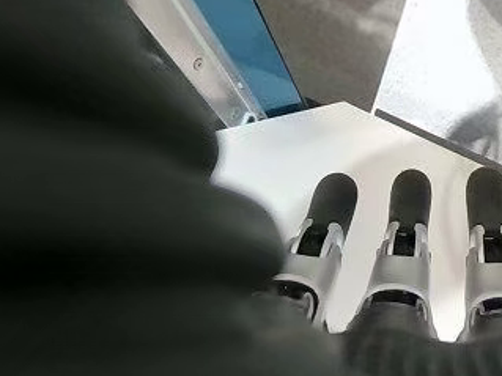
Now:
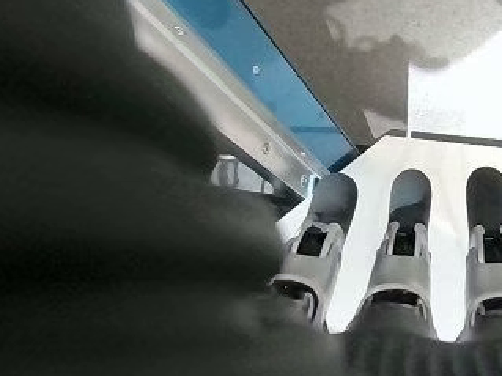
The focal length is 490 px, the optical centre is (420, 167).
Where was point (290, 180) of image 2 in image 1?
[220, 108]
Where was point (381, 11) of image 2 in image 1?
out of view
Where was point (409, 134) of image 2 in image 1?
[373, 111]
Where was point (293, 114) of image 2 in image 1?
[240, 42]
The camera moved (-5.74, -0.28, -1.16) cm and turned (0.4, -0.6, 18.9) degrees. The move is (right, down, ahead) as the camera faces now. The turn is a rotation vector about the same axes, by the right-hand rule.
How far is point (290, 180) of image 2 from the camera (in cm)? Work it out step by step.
In image 1: (220, 108)
Lens distortion: small
Corrected for the turn = (220, 108) rotated by (-0.4, 0.6, -18.9) degrees = (218, 178)
Parallax in x = 218 - 290 = -72 px
Pixels from centre = 218 - 420 = -202 px
Depth = (focal length · move right - pixels from centre · move ahead) / parallax = (490 · (-5.74) - (-202) · (-1.16)) / (-72) = (-2812.6 - 234.32) / (-72) = -3046.92 / (-72) = 42.3 cm
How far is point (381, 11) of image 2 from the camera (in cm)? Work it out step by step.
In image 1: out of view, so can't triangulate
Estimated depth ≈ 60.4 cm
